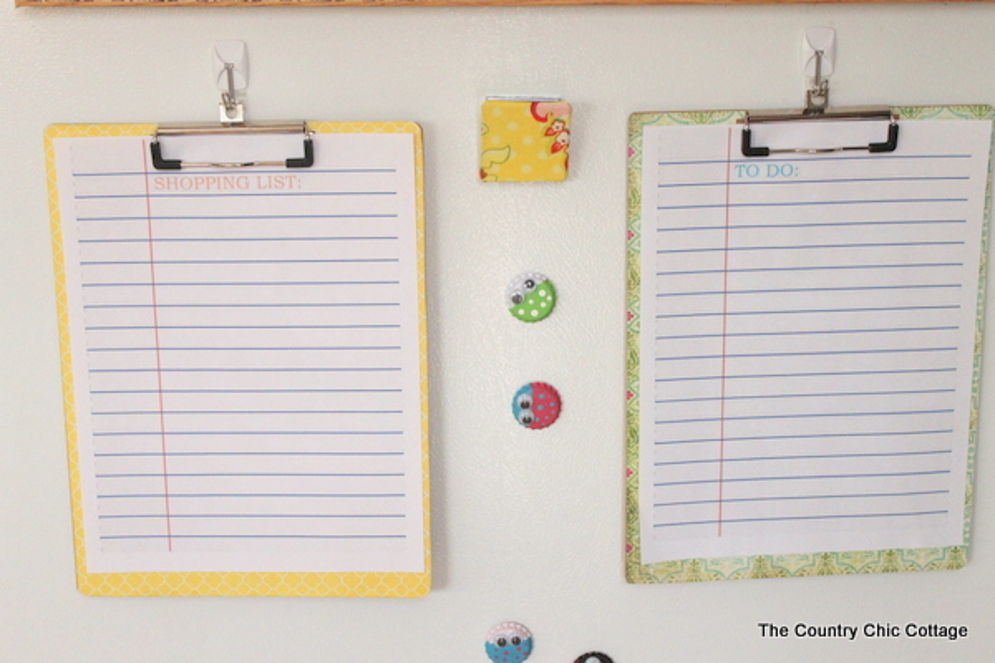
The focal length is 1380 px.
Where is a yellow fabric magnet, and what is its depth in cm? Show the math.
Location: (524, 140)
Edge pixels: (481, 143), (569, 136)
Span in the image = sqrt((569 - 481)**2 + (143 - 136)**2) = 88 px
Actual span ~ 5.4 cm
Depth = focal length * actual span / span in the image = 1380 * 5.4 / 88 = 84.7 cm
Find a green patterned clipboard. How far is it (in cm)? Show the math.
Location: (635, 398)
Edge pixels: (728, 113), (795, 574)
Span in the image = sqrt((795 - 728)**2 + (574 - 113)**2) = 466 px
Actual span ~ 30.8 cm
Depth = focal length * actual span / span in the image = 1380 * 30.8 / 466 = 91.2 cm
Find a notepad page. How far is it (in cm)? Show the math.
Location: (806, 340)
Edge pixels: (773, 552), (843, 125)
Span in the image = sqrt((843 - 773)**2 + (552 - 125)**2) = 433 px
Actual span ~ 28.0 cm
Depth = focal length * actual span / span in the image = 1380 * 28.0 / 433 = 89.2 cm
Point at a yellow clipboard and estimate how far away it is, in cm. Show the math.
Location: (85, 411)
Edge pixels: (155, 126), (291, 594)
Span in the image = sqrt((291 - 155)**2 + (594 - 126)**2) = 487 px
Actual span ~ 31.3 cm
Depth = focal length * actual span / span in the image = 1380 * 31.3 / 487 = 88.7 cm
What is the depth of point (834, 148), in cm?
86.7
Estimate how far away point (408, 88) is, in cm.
85.8
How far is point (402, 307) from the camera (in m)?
0.870
